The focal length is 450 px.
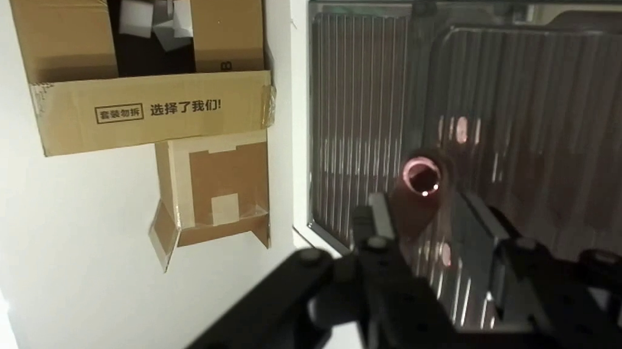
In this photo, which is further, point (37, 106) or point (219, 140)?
point (219, 140)

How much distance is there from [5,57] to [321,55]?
44.20 inches

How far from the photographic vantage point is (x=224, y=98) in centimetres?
126.6

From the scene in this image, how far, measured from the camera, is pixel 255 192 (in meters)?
1.431

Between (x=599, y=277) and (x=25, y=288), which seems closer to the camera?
(x=599, y=277)

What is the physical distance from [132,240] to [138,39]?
2.187ft

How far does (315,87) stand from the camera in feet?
1.287

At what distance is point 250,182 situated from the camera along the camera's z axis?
1.410 m

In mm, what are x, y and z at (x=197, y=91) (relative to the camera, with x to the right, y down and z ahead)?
(-300, -221, 1211)

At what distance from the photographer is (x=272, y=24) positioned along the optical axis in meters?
1.252

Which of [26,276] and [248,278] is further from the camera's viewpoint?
[248,278]

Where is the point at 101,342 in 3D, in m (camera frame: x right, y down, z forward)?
(-0.744, 0.601, 1.645)

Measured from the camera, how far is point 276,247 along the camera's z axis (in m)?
1.553

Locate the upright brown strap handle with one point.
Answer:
[416, 206]

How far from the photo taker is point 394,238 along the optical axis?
0.429 feet

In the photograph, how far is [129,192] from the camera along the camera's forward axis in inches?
57.92

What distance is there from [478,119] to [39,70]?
1060 millimetres

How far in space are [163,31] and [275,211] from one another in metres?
0.638
